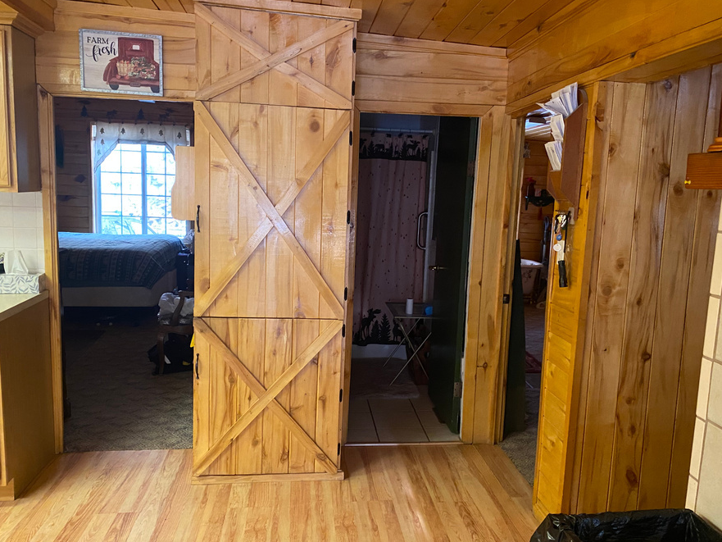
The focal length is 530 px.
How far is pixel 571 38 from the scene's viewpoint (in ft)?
7.73

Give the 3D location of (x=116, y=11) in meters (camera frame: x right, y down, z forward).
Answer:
(-1.26, -1.35, 2.81)

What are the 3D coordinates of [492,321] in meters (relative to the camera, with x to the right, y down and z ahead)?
(0.82, 0.32, 3.30)

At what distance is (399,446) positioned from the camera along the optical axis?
10.9ft

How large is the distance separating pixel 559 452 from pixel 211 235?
195 centimetres

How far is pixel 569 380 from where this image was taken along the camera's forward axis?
2.31m

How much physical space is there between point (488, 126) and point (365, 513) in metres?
2.23

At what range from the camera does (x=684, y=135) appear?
84.7 inches

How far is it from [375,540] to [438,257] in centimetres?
205

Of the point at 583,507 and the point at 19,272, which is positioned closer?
the point at 583,507

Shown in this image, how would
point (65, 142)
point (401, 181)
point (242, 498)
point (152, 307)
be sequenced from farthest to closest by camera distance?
point (65, 142) → point (152, 307) → point (401, 181) → point (242, 498)

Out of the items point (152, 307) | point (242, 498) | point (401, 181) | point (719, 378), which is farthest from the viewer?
point (152, 307)

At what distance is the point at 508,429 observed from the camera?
140 inches

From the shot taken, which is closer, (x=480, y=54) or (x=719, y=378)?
(x=719, y=378)

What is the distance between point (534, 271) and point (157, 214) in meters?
5.63

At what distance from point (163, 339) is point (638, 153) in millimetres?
3657

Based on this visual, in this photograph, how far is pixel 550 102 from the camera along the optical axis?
94.2 inches

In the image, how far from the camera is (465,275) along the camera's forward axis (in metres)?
3.32

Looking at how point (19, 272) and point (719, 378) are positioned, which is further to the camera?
point (19, 272)

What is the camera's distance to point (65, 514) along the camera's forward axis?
254cm

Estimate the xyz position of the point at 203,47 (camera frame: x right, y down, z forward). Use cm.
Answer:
(-76, -107, 259)

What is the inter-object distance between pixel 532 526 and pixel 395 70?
2.49 metres

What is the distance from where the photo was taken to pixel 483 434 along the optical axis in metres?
3.41
